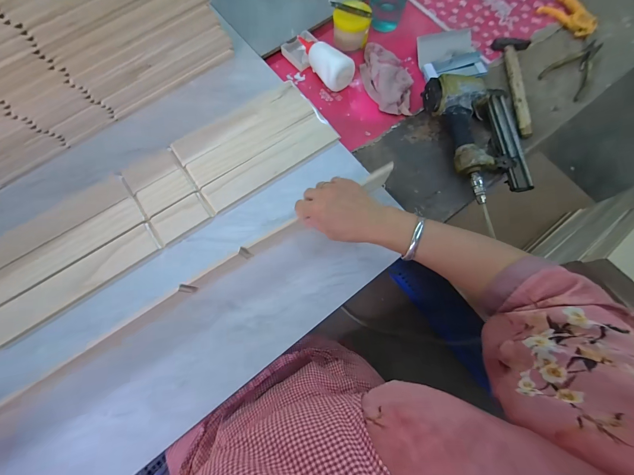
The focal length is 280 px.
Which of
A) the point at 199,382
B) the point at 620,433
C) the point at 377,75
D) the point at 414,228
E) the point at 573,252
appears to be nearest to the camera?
the point at 620,433

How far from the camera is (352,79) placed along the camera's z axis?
1.939 feet

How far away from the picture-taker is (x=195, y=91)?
0.56 m

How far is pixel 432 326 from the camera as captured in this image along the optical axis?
103.5 centimetres

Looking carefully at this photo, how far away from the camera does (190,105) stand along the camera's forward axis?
0.55 meters

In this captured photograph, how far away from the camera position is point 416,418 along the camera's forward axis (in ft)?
0.76

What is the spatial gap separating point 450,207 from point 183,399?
543 millimetres

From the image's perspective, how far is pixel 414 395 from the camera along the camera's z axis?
25.7cm

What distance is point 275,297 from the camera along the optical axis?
17.77 inches

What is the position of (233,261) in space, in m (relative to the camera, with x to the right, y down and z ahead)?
(-0.137, 0.039, 0.451)

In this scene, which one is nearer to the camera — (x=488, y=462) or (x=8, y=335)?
(x=488, y=462)

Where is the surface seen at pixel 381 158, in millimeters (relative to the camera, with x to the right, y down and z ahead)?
(125, -154, 535)

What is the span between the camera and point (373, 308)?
3.654 feet

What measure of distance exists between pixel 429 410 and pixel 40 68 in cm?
68.4

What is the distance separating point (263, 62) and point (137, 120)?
0.939ft

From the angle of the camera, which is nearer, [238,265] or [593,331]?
[593,331]

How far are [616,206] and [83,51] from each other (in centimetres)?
101.4

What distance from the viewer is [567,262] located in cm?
47.0

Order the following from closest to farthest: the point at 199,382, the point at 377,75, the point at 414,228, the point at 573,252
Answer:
1. the point at 414,228
2. the point at 199,382
3. the point at 573,252
4. the point at 377,75

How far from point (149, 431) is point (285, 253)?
32.7 centimetres

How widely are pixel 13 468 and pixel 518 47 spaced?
1.14 m

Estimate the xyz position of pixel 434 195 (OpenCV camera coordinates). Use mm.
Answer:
(216, -77, 504)

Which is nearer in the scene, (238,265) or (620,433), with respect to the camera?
(620,433)
